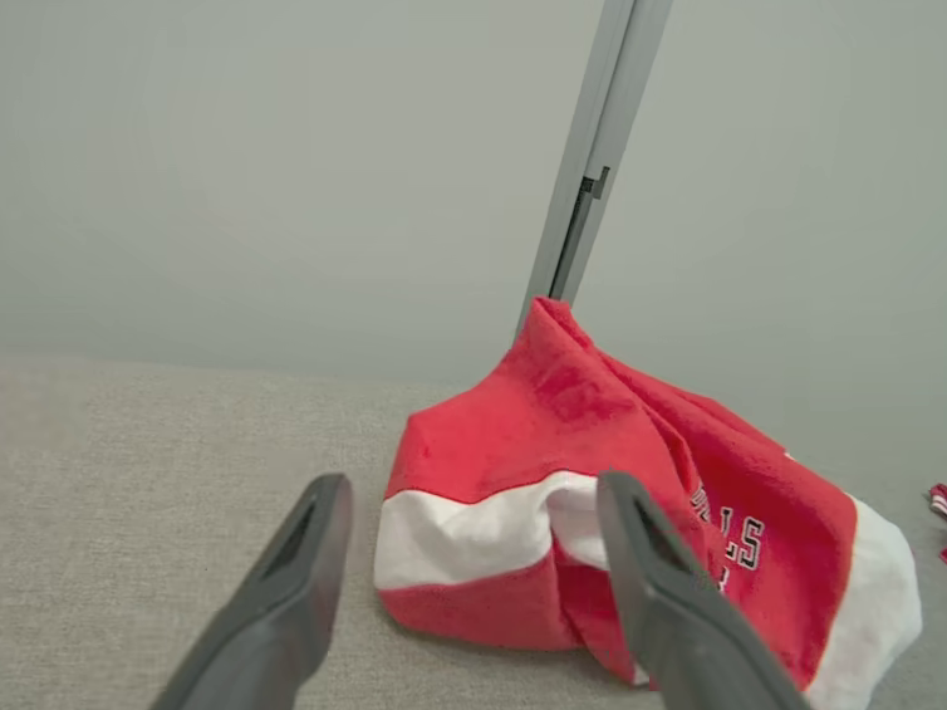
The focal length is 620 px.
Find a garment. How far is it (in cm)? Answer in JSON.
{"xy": [491, 553], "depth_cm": 21.5}
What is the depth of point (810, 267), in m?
0.79
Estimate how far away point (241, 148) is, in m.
0.58
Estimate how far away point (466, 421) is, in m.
0.27
